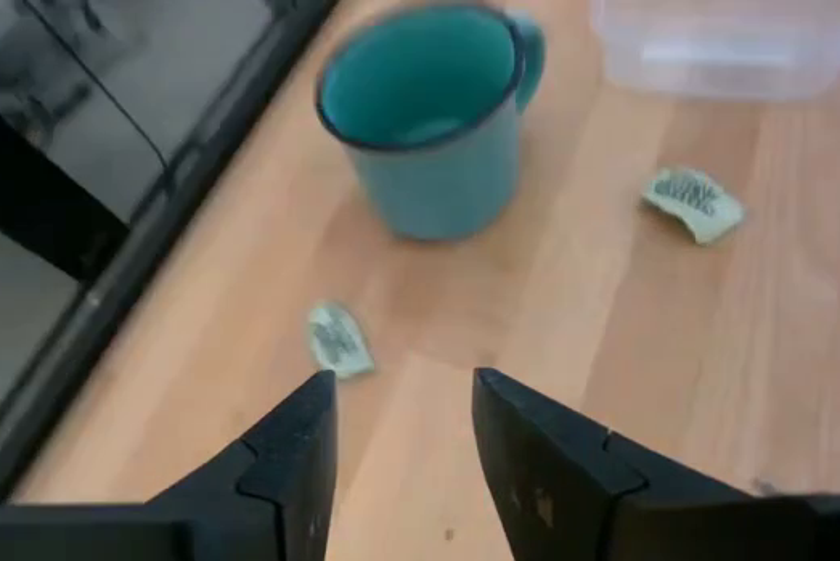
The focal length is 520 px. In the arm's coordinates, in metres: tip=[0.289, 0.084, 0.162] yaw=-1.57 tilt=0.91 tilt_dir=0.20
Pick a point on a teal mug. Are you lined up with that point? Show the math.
Teal mug: pixel (429, 79)
Spot straight below the gripper: (464, 508)
Offset right in the picture ≈ 0.009 m (as if seen from straight overhead; perspective puts the point's pixel left of the landing spot)
Offset up in the picture ≈ 0.248 m
Picture right, in the arm's axes = (cos(yaw), sin(yaw)) = (cos(-1.57), sin(-1.57)) = (0.001, -1.000)
Picture up, in the arm's axes = (-sin(yaw), cos(yaw)) = (1.000, 0.001)
Move = offset right · picture right + offset up · picture up = 0.009 · (0.001, -1.000) + 0.248 · (1.000, 0.001) = (0.248, -0.009) m
New position = tip + move = (0.289, 0.084) + (0.248, -0.009) = (0.537, 0.075) m
Length of the move = √(0.248² + (-0.009)²) = 0.248 m
Lined up (within 0.02 m)? 0.248 ≥ 0.02, so no
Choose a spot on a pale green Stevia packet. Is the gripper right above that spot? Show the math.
Pale green Stevia packet: pixel (686, 193)
Spot straight below the gripper: (464, 508)
Offset right in the picture ≈ 0.141 m
Offset up in the picture ≈ 0.156 m
Picture right, in the arm's axes = (cos(yaw), sin(yaw)) = (cos(-1.57), sin(-1.57)) = (0.001, -1.000)
Picture up, in the arm's axes = (-sin(yaw), cos(yaw)) = (1.000, 0.001)
Move = offset right · picture right + offset up · picture up = 0.141 · (0.001, -1.000) + 0.156 · (1.000, 0.001) = (0.156, -0.141) m
New position = tip + move = (0.289, 0.084) + (0.156, -0.141) = (0.445, -0.057) m
Length of the move = √(0.156² + (-0.141)²) = 0.210 m
Lined up (within 0.02 m)? 0.210 ≥ 0.02, so no
